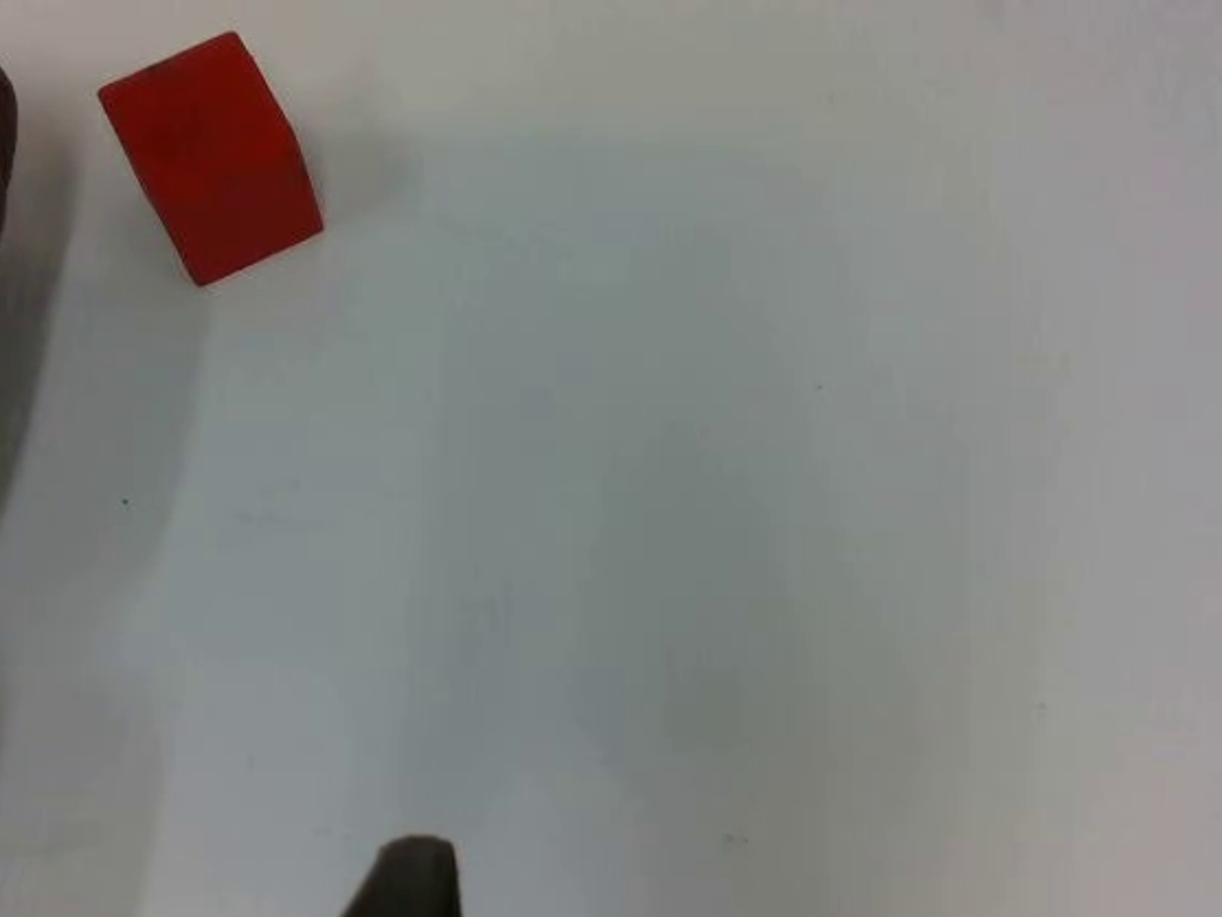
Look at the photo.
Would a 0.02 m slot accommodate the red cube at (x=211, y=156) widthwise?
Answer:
no
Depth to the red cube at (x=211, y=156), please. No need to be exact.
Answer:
0.41 m
